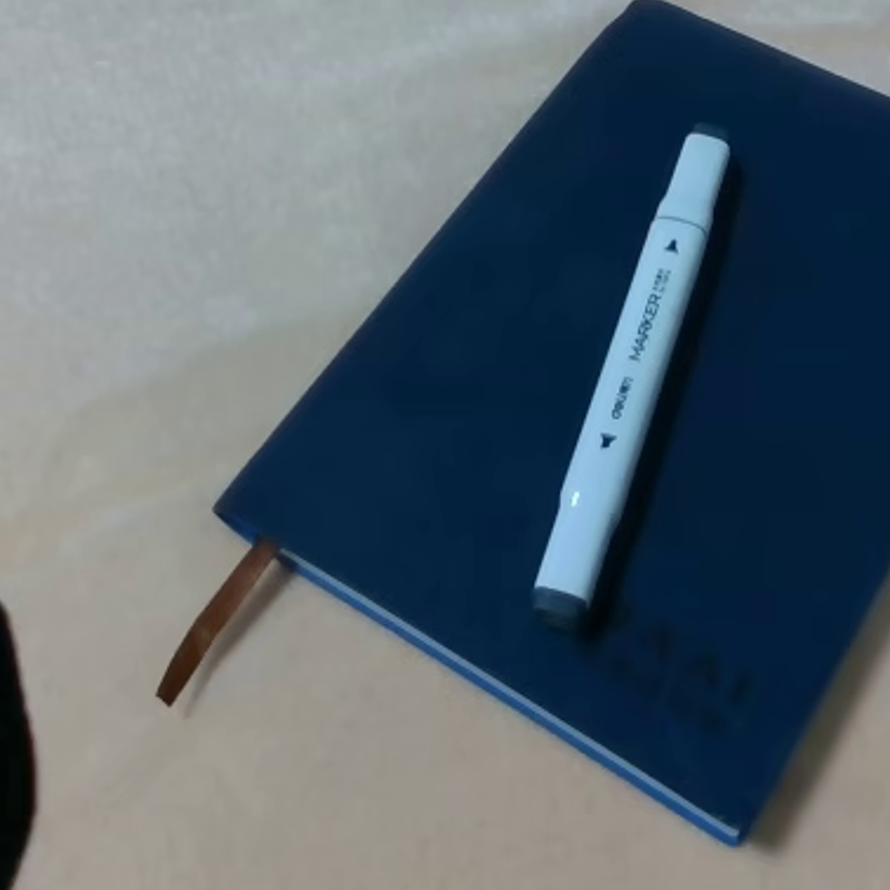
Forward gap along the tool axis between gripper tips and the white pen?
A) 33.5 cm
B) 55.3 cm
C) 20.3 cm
C
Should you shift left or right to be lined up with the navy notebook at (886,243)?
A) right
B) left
A
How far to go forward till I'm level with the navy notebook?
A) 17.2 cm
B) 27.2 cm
B
